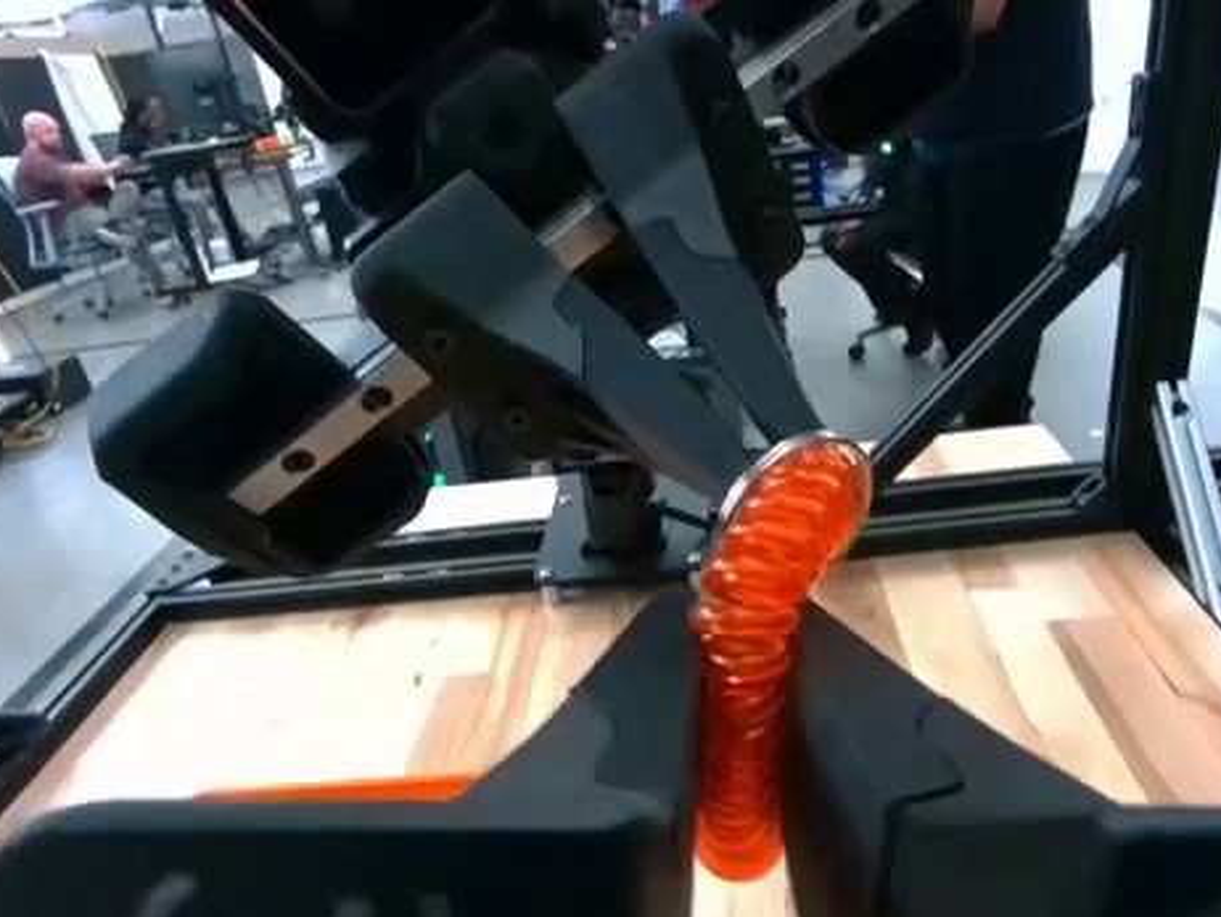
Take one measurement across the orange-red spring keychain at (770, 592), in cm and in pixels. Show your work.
True size ≈ 4.7 cm
Edges: (703, 862), (811, 434)
Size in pixels = sqrt((811 - 703)^2 + (862 - 434)^2) = 441 px
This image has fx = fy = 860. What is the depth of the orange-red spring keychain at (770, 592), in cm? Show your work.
Depth = focal length * true size / size in pixels = 860 * 4.7 / 441 = 9.2 cm
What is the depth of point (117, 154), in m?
4.620
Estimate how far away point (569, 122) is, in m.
0.141
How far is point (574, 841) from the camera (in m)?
0.035
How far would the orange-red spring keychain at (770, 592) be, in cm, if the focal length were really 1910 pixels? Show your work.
Depth = focal length * true size / size in pixels = 1910 * 4.7 / 441 = 20.4 cm
